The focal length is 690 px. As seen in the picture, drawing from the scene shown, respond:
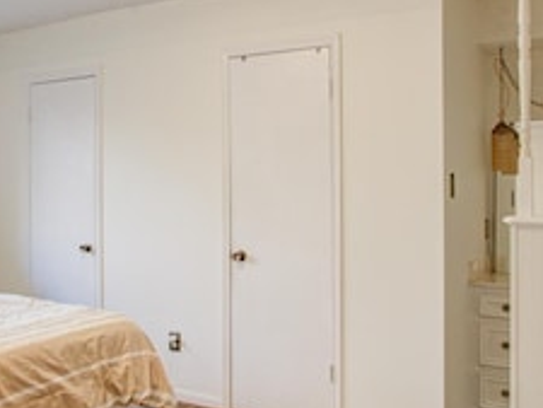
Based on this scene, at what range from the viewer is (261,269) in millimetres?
3954

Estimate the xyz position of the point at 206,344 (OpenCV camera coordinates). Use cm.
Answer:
(-41, 83, 414)

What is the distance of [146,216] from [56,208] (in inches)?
30.9

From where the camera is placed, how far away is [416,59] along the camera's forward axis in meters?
3.53

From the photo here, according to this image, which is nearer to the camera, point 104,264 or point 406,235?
point 406,235

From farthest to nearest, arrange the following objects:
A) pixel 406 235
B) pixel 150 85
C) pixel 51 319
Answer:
pixel 150 85 → pixel 406 235 → pixel 51 319

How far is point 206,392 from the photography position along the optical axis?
415 cm

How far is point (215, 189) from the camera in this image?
4.07m

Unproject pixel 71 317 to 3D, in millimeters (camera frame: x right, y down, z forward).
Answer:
(-925, 516, 3074)

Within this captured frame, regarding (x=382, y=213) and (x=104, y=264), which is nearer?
(x=382, y=213)

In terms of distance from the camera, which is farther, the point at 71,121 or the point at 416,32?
the point at 71,121

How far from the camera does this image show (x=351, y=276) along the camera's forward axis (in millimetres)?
3719

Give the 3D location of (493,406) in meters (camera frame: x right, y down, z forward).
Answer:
(1.19, 1.11, 4.03)

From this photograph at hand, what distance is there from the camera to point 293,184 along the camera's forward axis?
12.6ft

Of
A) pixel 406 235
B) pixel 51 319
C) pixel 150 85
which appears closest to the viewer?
pixel 51 319

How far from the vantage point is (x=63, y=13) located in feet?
14.5

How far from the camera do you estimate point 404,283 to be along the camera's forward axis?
11.8 ft

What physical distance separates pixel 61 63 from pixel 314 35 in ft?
6.20

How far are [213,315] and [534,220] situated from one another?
83.6 inches

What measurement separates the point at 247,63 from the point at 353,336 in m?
1.61

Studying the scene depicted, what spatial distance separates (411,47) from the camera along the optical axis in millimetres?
3536

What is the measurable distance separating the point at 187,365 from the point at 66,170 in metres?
1.56

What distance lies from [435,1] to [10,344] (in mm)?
2524
